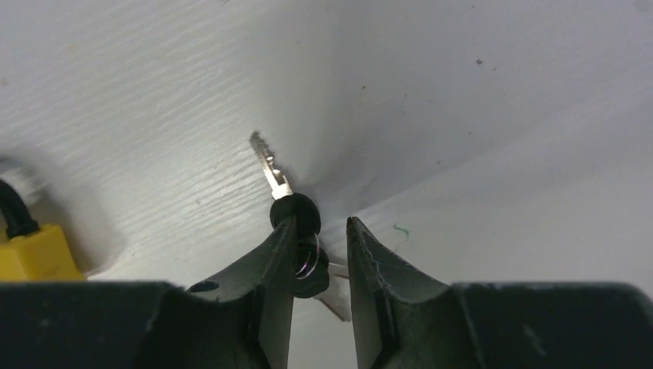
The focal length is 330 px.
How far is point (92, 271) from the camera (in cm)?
16.6
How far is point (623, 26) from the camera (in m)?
0.131
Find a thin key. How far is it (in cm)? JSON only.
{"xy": [277, 181], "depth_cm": 15.1}
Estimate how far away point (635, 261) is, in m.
0.173
